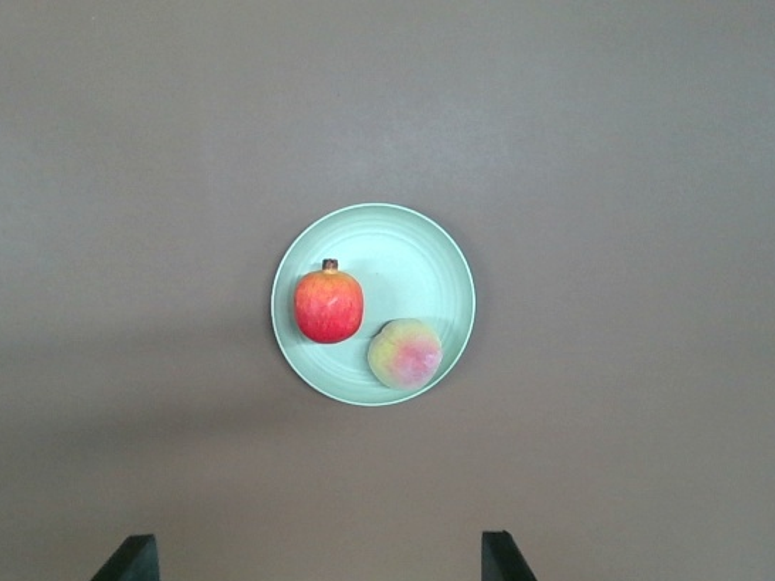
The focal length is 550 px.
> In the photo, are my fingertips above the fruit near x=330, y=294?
No.
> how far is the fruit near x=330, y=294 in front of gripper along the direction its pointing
38.8 centimeters more.
